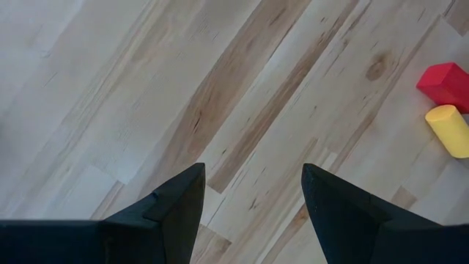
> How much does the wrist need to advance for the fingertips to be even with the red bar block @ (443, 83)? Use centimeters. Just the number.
16.6
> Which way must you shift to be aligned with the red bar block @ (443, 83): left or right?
right
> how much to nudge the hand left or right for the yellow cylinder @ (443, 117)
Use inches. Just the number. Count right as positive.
9.0
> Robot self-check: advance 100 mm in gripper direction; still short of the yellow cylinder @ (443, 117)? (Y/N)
Y.
